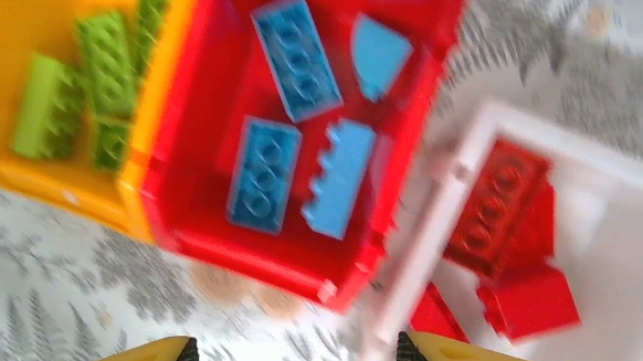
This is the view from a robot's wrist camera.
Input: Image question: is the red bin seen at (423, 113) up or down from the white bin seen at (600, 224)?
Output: up
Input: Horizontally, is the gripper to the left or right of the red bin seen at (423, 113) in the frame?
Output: left
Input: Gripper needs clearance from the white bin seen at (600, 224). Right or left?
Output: left
